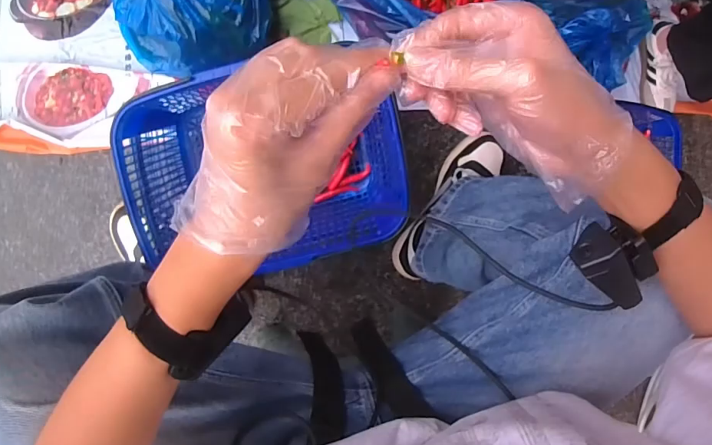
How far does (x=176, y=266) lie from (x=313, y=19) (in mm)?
562

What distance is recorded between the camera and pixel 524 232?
497 mm

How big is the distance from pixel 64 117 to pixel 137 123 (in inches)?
10.41

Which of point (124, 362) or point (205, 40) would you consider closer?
point (124, 362)

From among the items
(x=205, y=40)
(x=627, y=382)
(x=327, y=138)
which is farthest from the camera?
(x=205, y=40)

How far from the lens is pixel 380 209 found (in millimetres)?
606

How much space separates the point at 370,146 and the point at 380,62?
0.419 meters

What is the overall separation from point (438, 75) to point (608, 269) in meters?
0.157

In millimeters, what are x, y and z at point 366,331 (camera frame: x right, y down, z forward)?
(11, 135, 575)

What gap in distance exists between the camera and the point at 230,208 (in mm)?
247

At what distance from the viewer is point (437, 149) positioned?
0.778m

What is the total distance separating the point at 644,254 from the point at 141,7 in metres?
0.648

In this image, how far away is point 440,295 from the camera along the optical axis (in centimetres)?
80.4

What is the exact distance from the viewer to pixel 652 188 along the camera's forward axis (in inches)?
9.94

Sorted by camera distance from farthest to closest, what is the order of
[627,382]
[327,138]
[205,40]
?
1. [205,40]
2. [627,382]
3. [327,138]

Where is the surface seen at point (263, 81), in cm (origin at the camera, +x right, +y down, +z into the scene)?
(-4.7, -7.0, 22.5)

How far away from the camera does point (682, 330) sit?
344mm

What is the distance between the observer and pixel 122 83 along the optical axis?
2.194ft

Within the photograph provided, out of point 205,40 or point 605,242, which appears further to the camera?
point 205,40

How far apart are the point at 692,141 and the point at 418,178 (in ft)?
2.319

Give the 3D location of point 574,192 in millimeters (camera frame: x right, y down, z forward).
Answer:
(124, -18, 250)

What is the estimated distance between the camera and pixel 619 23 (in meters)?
0.675

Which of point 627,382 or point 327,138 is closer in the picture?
point 327,138
